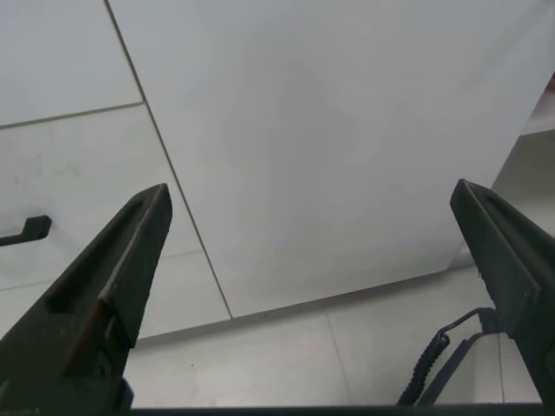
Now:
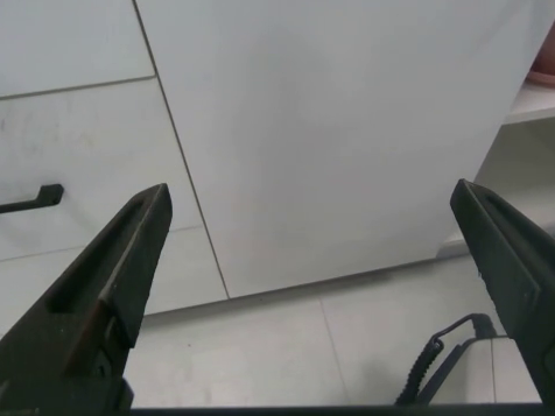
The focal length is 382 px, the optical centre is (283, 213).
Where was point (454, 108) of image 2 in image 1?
[468, 123]
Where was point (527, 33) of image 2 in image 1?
[549, 42]
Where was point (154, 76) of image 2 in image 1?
[142, 102]
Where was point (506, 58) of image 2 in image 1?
[526, 69]
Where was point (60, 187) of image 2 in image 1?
[46, 218]
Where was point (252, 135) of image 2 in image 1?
[251, 159]
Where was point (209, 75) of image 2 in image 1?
[202, 99]
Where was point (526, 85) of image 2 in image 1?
[548, 93]
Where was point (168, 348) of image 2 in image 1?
[170, 369]
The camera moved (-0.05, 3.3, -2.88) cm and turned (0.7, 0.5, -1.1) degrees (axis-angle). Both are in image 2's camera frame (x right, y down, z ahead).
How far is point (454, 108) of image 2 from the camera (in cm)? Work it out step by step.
Match in image 1: (468, 123)
Lens distortion: small
Without the rotation = (468, 123) rotated by (-0.7, -0.5, 1.1) degrees = (465, 132)
Disparity in y = 132 - 108 = 24 px
Pixels from centre = 132 - 213 = -81 px
Depth = (focal length * move down - pixels from centre * move ahead) / disparity = (382 * 3.3 - (-81) * (-2.88)) / 24 = (1260.6 - 233.28) / 24 = 1027.32 / 24 = 42.8 cm
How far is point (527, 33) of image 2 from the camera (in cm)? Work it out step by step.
Match in image 1: (549, 42)
Lens distortion: too large to triangulate
Estimated depth ~ 37.6 cm
